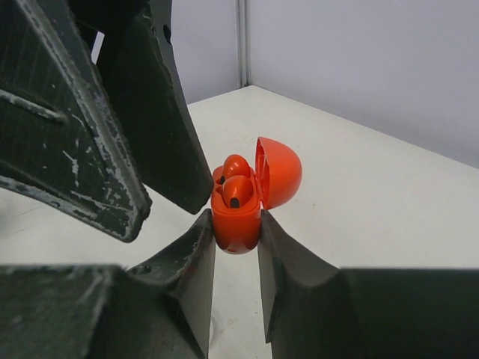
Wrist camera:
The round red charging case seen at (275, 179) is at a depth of 10.9 centimeters.
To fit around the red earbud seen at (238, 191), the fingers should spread 1.3 centimeters.
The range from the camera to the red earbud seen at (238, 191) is 11.8 centimeters.
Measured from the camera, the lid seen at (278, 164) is 11.2 centimeters away.
